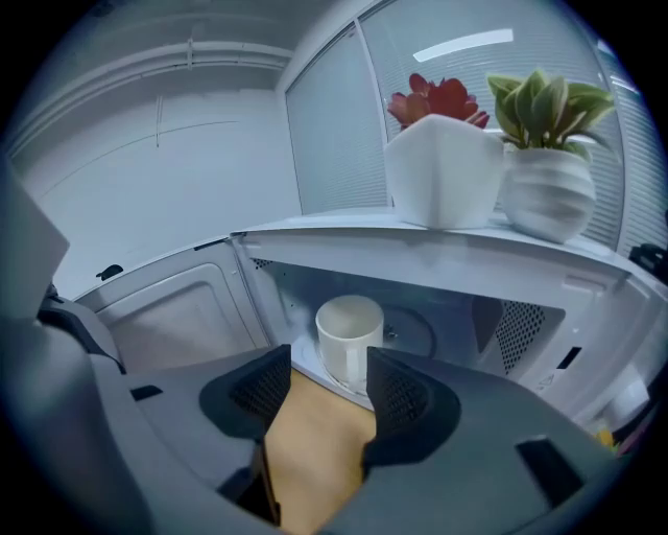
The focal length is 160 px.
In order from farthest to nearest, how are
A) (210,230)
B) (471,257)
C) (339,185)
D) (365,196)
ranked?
(210,230) > (339,185) > (365,196) > (471,257)

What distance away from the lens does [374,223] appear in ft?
0.290

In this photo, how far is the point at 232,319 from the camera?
7.08 inches

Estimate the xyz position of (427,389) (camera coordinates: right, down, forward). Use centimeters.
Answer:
(3.8, 4.8, 4.8)

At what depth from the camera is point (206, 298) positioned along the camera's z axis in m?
0.156

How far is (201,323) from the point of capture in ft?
0.516

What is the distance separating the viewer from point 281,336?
9.54 inches

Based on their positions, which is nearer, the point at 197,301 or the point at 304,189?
the point at 197,301

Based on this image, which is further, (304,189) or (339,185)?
(304,189)

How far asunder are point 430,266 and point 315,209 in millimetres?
1458

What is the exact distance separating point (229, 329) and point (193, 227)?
1.572m

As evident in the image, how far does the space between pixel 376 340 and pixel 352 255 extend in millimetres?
112

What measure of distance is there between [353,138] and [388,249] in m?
1.110

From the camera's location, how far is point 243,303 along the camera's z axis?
0.188m

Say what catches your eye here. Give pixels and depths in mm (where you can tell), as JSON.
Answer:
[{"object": "cup", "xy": [351, 333]}, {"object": "open microwave", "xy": [448, 256], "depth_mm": 68}]

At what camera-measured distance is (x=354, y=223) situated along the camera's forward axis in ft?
0.315

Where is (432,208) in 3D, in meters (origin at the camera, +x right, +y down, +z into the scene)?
(0.045, -0.027, 0.061)

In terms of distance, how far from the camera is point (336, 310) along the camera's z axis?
206 mm
